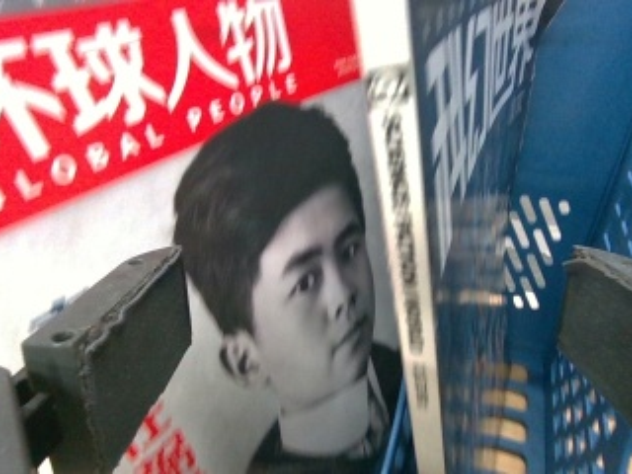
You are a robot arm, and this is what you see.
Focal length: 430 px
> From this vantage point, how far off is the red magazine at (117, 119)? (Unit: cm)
13.4 cm.
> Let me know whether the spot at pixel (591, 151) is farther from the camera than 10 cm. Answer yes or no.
Yes.
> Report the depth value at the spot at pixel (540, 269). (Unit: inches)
10.7 in.
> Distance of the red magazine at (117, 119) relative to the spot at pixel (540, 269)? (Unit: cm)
25.4 cm.
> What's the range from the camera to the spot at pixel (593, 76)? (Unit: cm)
20.4 cm.
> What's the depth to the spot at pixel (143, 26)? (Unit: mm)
137 mm.
